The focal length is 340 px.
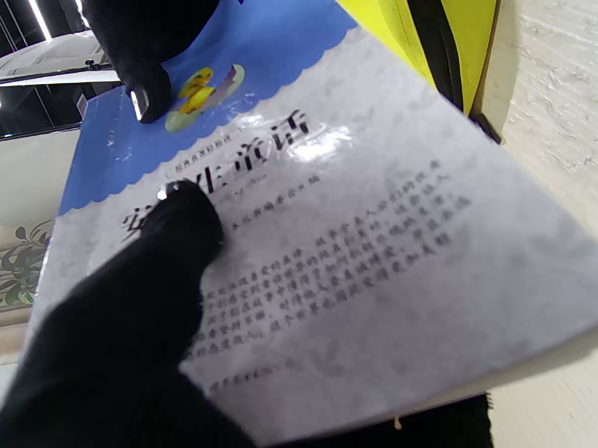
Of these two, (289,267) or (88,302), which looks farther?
(289,267)

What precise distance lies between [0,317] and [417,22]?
0.808 metres

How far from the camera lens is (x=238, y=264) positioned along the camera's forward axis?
9.4 centimetres

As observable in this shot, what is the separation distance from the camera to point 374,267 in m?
0.080

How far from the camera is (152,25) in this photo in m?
0.188

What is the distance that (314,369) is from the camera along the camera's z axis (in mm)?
72

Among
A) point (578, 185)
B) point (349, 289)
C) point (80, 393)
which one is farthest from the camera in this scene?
point (578, 185)

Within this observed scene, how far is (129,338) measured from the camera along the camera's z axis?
6.0 cm

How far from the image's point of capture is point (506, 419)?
1.249ft

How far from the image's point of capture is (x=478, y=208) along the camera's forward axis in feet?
0.253

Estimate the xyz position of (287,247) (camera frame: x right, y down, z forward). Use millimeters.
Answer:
(-3, 6, 91)

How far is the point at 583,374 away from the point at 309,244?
1.018 feet

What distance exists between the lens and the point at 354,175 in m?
0.095

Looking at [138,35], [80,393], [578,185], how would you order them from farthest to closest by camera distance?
[578,185], [138,35], [80,393]

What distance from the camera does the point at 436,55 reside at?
0.276 metres

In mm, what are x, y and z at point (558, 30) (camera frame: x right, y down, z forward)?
(178, -133, 250)

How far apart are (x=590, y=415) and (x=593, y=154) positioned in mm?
203

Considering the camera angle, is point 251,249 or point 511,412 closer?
point 251,249

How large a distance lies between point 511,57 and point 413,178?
27.3cm

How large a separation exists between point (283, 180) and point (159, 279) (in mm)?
49

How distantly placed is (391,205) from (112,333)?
2.65 inches

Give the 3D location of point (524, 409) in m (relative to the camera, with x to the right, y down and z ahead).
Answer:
(0.222, 0.183, 0.349)

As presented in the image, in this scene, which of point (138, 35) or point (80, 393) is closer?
point (80, 393)
